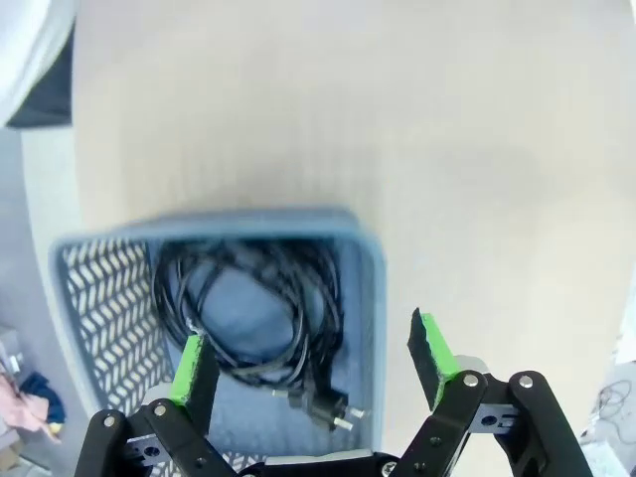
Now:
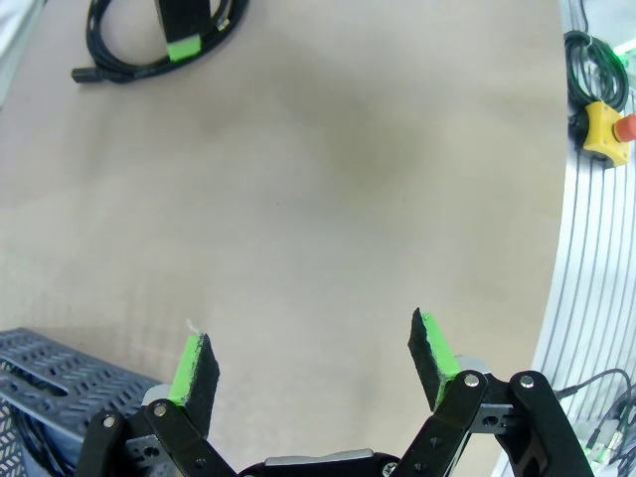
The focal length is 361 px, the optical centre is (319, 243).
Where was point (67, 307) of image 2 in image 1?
[217, 167]
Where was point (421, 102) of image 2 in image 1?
out of view
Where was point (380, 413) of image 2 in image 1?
[545, 190]
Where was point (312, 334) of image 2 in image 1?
[476, 119]
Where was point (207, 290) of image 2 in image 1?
[372, 98]
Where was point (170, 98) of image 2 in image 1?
out of view
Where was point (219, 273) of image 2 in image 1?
[380, 80]
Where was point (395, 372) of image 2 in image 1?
[549, 147]
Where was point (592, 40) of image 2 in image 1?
out of view
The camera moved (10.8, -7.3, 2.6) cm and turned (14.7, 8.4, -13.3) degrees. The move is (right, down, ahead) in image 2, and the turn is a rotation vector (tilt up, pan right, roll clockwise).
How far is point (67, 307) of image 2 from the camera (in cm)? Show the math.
Same point in image 1: (217, 167)
Lens distortion: too large to triangulate
Depth ≈ 27.1 cm
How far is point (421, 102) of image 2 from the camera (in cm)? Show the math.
Same point in image 1: out of view, so can't triangulate
Depth ≈ 28.2 cm
